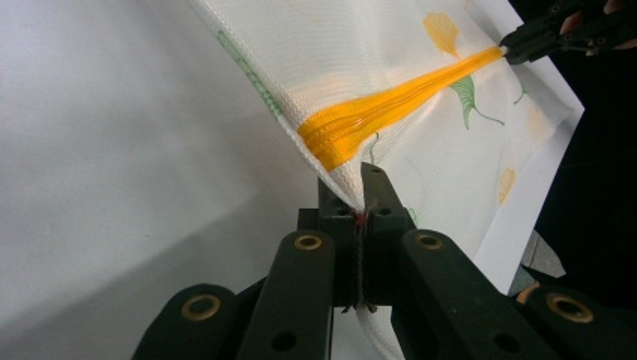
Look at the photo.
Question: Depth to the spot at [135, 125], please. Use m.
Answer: 0.123

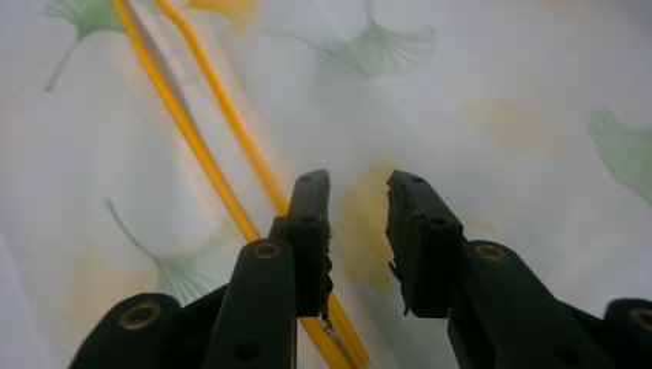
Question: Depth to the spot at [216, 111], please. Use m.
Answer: 0.166

